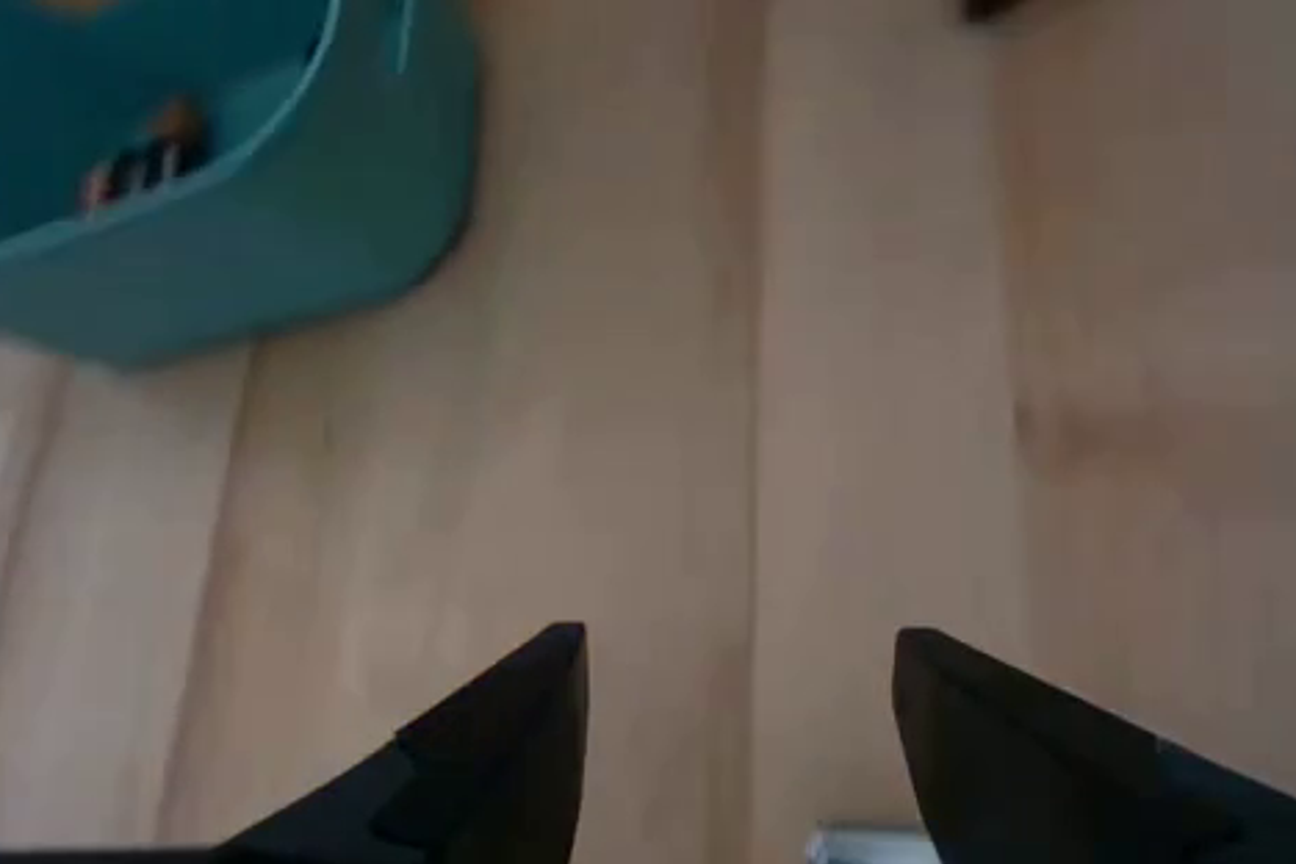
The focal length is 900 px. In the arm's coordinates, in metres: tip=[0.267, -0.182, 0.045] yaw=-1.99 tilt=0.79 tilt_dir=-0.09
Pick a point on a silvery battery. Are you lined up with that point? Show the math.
Silvery battery: pixel (876, 859)
Going straight down, the gripper lands at: (814, 727)
Gap right in the image ≈ 0.009 m
Gap up in the image ≈ -0.021 m
Image right, in the arm's axes = (cos(yaw), sin(yaw)) = (cos(-1.99), sin(-1.99)) = (-0.407, -0.913)
Image up, in the arm's axes = (-sin(yaw), cos(yaw)) = (0.913, -0.407)
Move = gap right * image right + gap up * image up = 0.009 * (-0.407, -0.913) + (-0.021) * (0.913, -0.407) = (-0.023, 0.000) m
New position = tip + move = (0.267, -0.182) + (-0.023, 0.000) = (0.244, -0.182) m
Length of the move = sqrt((-0.023)^2 + 0.000^2) = 0.023 m
Lined up (within 0.02 m)? 0.023 >= 0.02, so no
